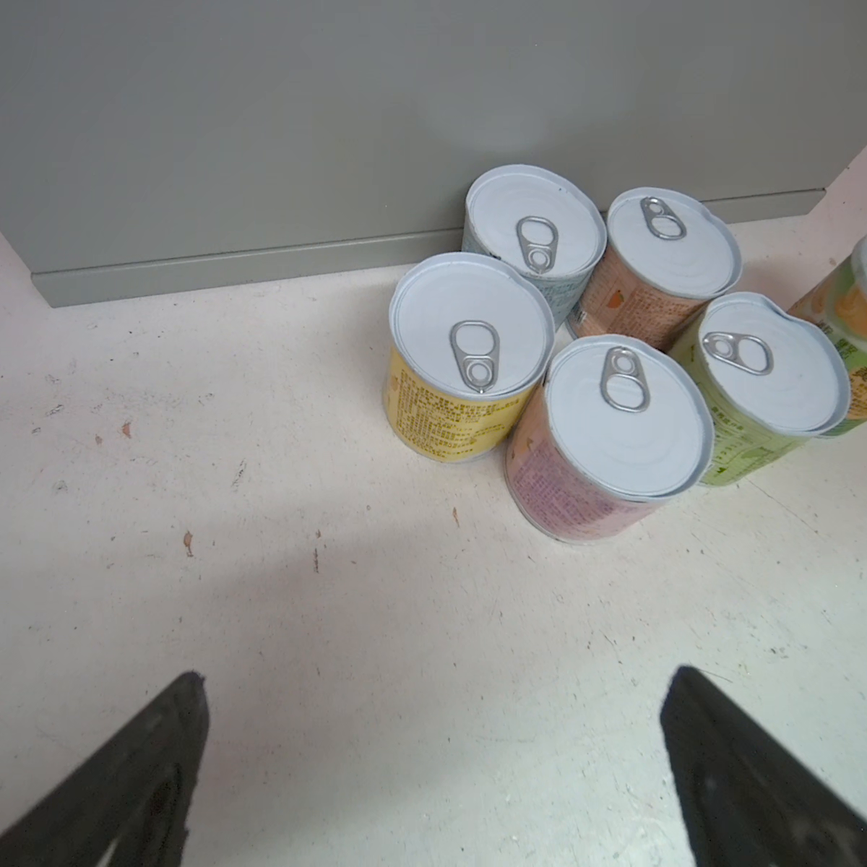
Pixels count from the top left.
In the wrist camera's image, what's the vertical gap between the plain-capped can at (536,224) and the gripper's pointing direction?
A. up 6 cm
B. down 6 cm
A.
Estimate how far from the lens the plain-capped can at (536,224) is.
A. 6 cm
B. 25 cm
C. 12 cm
B.
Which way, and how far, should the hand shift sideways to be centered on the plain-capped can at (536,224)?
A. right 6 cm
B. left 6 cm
A.
